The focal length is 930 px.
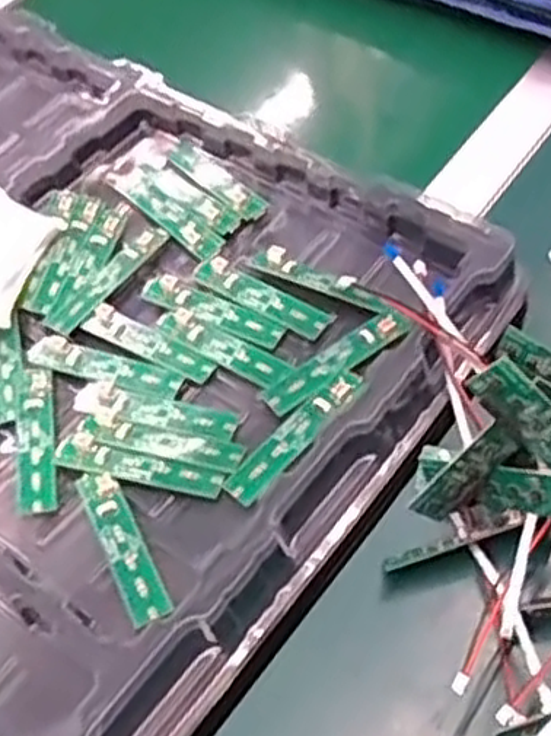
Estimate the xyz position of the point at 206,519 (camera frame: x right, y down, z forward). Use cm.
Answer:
(-3.1, 6.9, 42.5)

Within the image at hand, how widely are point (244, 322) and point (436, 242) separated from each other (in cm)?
11.0

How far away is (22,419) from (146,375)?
0.064 metres

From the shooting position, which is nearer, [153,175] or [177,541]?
[177,541]

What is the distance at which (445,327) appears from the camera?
1.422ft

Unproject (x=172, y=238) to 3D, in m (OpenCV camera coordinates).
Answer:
(-0.058, -0.074, 0.531)

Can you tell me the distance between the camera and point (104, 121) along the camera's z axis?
1.850 ft

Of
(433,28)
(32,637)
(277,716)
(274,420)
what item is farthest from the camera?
(277,716)

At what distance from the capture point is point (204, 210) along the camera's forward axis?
0.532m

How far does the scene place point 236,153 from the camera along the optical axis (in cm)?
55.4

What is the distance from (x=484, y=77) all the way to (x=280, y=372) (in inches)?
13.52

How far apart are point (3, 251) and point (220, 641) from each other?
0.261m

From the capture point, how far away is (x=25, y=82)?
64.9cm

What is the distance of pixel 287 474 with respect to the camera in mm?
406

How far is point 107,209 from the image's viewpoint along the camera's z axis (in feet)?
1.794

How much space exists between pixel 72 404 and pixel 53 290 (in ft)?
0.257

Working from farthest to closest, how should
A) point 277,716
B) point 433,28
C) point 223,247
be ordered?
point 277,716 > point 433,28 > point 223,247

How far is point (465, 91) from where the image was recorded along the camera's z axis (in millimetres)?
702

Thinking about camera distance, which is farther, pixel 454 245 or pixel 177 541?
pixel 454 245

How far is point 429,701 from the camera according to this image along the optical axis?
39.7 cm

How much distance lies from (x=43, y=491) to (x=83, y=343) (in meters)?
0.087

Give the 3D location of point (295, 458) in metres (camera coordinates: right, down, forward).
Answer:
(0.009, 0.042, 0.429)

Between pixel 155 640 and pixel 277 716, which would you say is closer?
pixel 155 640
